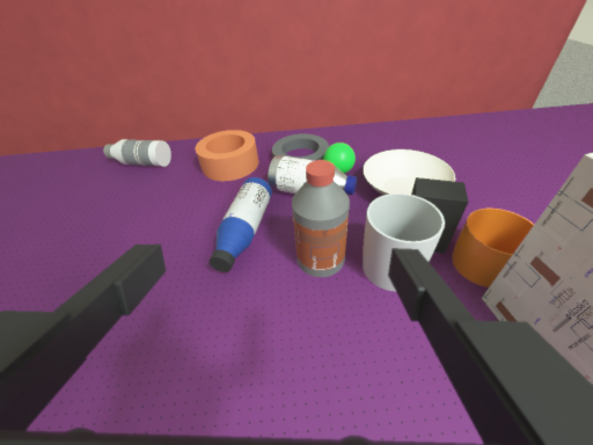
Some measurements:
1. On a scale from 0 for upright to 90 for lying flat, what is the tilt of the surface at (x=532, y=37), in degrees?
0 degrees
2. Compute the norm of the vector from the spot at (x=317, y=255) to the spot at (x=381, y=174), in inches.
10 inches
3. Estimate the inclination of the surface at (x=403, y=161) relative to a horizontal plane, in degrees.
43 degrees
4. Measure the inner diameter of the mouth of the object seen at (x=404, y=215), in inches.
3 inches
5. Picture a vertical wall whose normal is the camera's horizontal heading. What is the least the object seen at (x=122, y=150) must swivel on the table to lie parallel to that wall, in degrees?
11 degrees
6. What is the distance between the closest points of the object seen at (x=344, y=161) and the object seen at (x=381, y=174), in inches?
1 inch
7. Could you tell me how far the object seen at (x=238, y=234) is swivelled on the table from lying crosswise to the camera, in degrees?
78 degrees
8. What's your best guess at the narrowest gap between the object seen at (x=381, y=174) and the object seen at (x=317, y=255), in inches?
4 inches
